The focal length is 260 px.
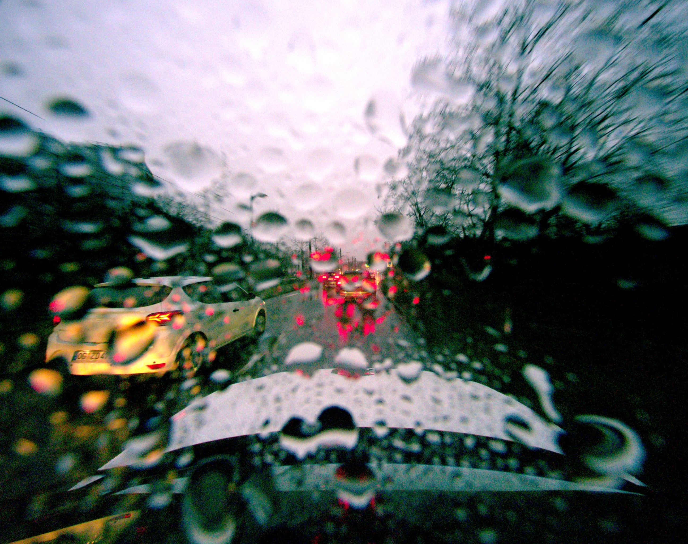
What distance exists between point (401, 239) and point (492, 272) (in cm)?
4350

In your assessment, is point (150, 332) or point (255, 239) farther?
point (255, 239)

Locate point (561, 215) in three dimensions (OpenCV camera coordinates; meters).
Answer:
(8.99, -2.27, 10.88)

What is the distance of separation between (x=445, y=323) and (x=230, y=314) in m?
5.16

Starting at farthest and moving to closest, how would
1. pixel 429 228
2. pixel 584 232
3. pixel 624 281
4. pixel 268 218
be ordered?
pixel 429 228 → pixel 268 218 → pixel 584 232 → pixel 624 281

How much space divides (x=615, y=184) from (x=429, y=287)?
34.1ft

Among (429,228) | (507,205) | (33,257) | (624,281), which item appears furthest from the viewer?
(33,257)

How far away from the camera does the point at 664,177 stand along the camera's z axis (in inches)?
243

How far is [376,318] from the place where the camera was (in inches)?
428

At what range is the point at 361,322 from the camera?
10957mm

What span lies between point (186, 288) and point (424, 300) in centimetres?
952

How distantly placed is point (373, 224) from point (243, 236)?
2484 centimetres

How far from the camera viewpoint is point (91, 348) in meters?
2.72

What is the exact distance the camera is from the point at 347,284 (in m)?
11.1

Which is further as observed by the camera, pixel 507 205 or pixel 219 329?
pixel 507 205

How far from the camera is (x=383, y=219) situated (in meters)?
22.8

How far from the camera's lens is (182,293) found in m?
3.72

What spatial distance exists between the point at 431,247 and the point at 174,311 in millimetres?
26346

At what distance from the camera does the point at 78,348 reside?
2717 millimetres

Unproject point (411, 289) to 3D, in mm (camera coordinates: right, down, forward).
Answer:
(4307, 1299, 17824)

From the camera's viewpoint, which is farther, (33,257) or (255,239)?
(255,239)

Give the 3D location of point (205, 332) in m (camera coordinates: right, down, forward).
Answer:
(-2.27, 0.98, 4.08)

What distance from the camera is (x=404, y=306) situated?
9907 mm
